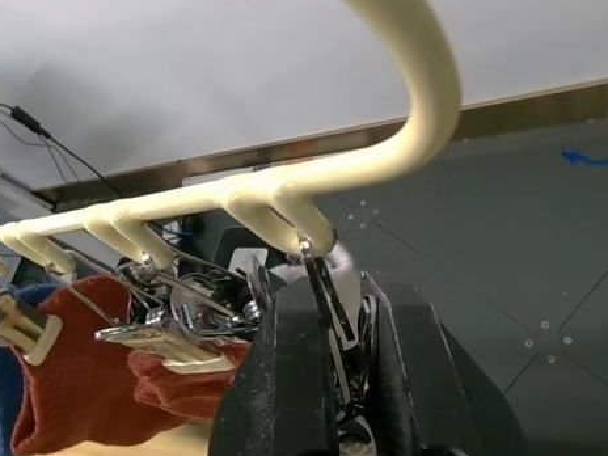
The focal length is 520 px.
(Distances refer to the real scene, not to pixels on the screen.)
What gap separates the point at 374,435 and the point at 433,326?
0.019 m

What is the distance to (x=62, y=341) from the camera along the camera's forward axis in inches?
8.34

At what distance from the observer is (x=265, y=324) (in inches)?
3.01

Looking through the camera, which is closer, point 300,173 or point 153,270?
point 300,173

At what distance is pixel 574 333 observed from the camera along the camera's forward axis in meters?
0.870

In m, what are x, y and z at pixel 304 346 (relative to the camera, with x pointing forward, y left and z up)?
(0.071, 0.000, -0.016)

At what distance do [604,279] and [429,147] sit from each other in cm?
96.0

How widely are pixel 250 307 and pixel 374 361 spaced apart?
0.037 m

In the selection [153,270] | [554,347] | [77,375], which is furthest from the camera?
[554,347]

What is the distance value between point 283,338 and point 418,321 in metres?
0.020

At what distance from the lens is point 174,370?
145 mm

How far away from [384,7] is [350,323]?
0.049 m

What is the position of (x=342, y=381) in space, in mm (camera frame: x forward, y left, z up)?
(83, -6, -25)

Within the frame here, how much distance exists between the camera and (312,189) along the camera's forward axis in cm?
7.9

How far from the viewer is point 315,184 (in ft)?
0.258

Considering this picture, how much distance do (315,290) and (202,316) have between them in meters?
0.044

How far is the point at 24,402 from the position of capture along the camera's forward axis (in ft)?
0.703

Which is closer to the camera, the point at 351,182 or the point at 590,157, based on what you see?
the point at 351,182

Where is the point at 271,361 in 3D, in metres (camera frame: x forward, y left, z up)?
(0.069, 0.004, -0.018)

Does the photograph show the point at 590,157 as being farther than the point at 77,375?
Yes

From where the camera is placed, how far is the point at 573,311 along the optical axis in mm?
886

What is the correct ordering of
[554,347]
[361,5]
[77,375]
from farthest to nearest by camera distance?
[554,347]
[77,375]
[361,5]

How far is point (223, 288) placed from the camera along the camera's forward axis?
0.113m
